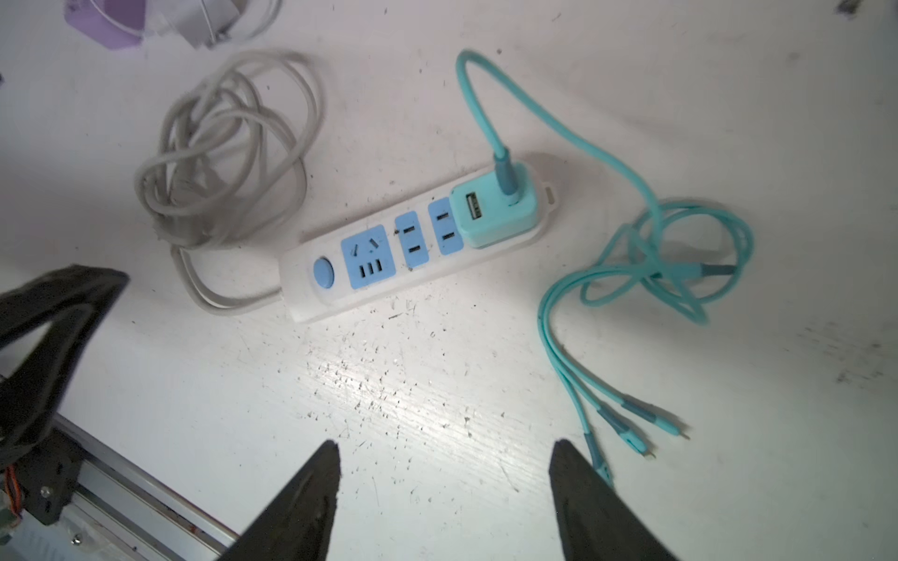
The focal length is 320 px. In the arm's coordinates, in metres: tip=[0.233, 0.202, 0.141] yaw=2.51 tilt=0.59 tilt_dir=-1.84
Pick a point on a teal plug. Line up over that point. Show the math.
Teal plug: at (496, 214)
Where the gripper would land: (487, 367)
Error right in the image ≈ 0.013 m
Error up in the image ≈ 0.082 m
Image right, in the arm's axes = (cos(yaw), sin(yaw)) = (cos(2.51), sin(2.51)) = (-0.807, 0.590)
Image up, in the arm's axes = (-sin(yaw), cos(yaw)) = (-0.590, -0.807)
Move = error right · image right + error up · image up = 0.013 · (-0.807, 0.590) + 0.082 · (-0.590, -0.807) = (-0.059, -0.059) m
Goal = tip + move = (0.233, 0.202) + (-0.059, -0.059) = (0.174, 0.143) m
Distance to move = √((-0.059)² + (-0.059)²) = 0.083 m
Lined up before moving (within 0.02 m)? 0.083 ≥ 0.02, so no
